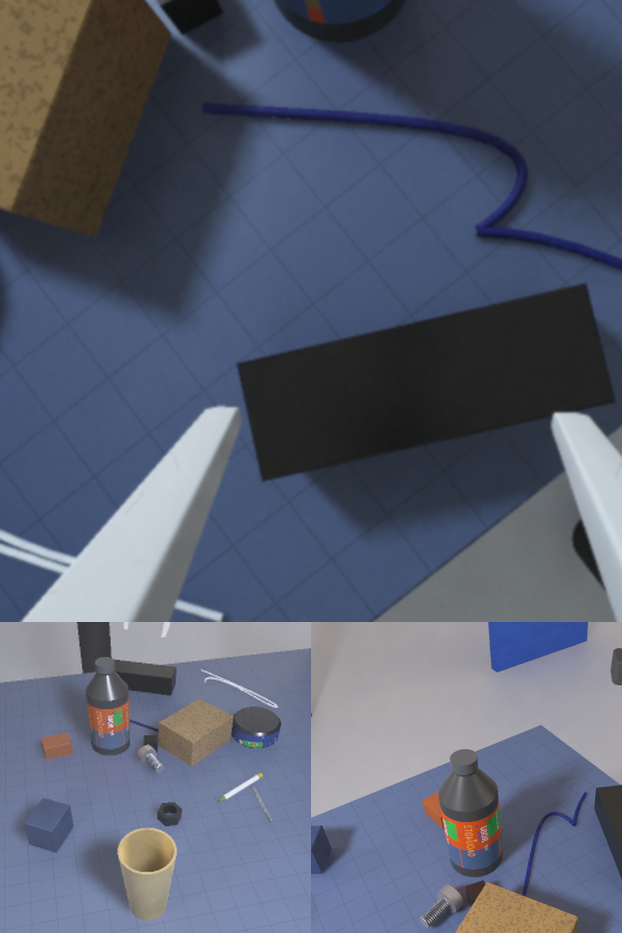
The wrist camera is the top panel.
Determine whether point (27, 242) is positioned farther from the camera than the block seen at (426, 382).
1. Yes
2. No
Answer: 1. Yes
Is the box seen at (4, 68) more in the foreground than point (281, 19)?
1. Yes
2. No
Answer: 1. Yes
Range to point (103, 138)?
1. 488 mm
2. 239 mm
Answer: 2. 239 mm
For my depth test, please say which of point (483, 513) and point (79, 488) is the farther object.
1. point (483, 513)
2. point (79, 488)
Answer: 2. point (79, 488)
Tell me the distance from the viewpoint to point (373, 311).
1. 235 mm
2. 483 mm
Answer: 1. 235 mm
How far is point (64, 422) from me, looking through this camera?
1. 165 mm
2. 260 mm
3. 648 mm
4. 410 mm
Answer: 2. 260 mm
